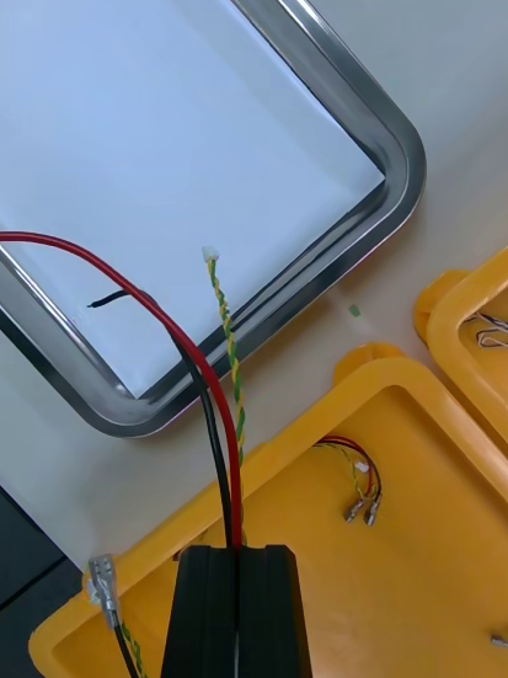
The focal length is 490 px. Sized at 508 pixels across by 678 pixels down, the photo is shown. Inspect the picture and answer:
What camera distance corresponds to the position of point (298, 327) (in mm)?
312

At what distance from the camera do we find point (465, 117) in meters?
0.276

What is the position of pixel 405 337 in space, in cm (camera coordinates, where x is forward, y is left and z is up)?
(30.7, -9.4, 0.1)

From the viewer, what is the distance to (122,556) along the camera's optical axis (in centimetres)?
28.9

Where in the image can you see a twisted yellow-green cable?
[228,350]

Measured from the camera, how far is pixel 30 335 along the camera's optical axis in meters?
0.297

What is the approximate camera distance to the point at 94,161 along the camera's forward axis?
298mm

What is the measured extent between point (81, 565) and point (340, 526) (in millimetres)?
198

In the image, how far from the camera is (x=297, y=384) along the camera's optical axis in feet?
1.051

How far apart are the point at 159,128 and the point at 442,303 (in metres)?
0.193

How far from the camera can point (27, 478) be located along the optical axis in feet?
1.174

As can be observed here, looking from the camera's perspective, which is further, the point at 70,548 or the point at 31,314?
the point at 70,548

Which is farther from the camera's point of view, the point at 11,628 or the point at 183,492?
the point at 11,628

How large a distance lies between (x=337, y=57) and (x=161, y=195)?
0.126 metres

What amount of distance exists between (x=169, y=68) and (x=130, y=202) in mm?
82

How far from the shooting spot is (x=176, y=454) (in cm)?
34.0

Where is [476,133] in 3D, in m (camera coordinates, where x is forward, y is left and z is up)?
(0.277, -0.128, 0.118)

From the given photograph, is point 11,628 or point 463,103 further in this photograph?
point 11,628
